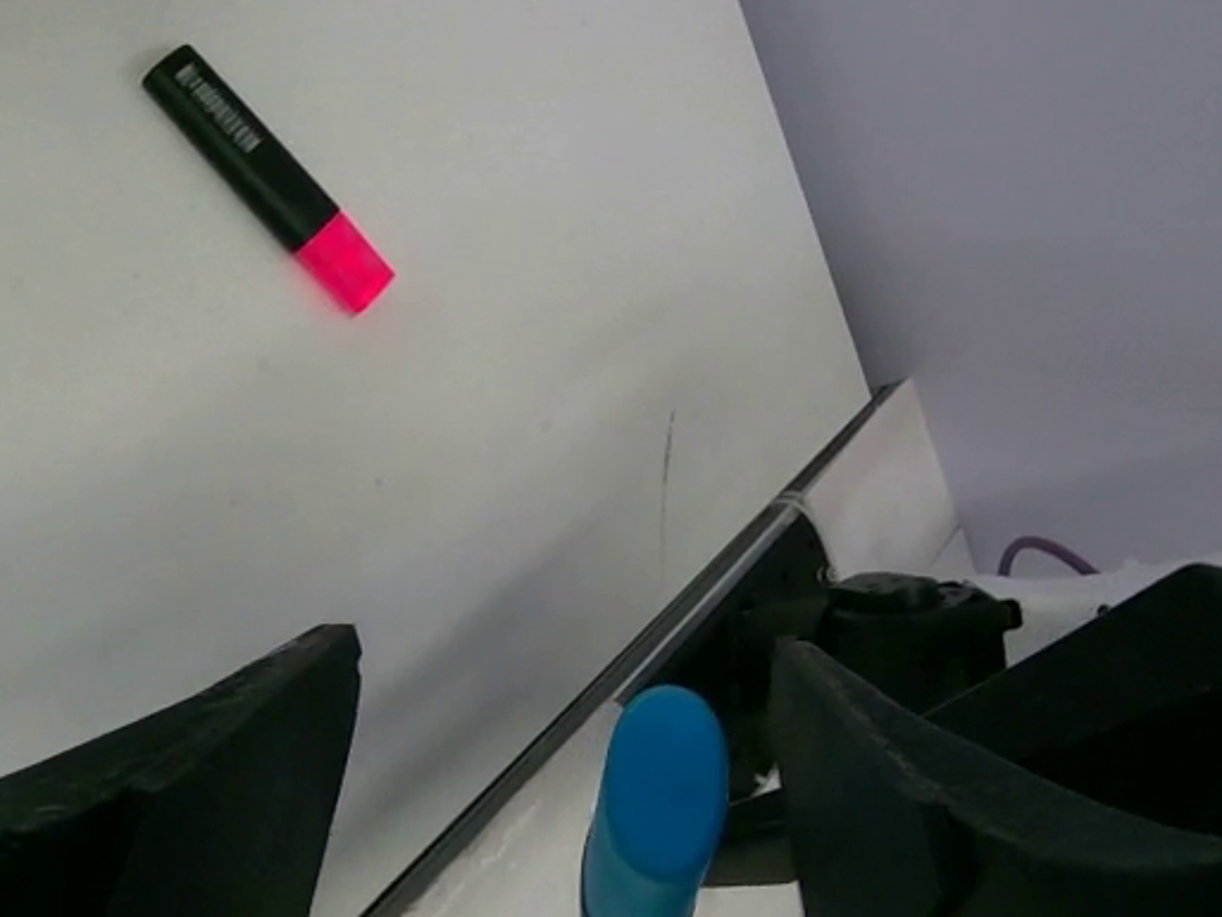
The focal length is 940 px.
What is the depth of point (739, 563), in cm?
53.7
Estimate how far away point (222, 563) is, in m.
0.327
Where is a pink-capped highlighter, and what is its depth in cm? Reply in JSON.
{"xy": [217, 122], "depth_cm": 32.3}
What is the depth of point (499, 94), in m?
0.436
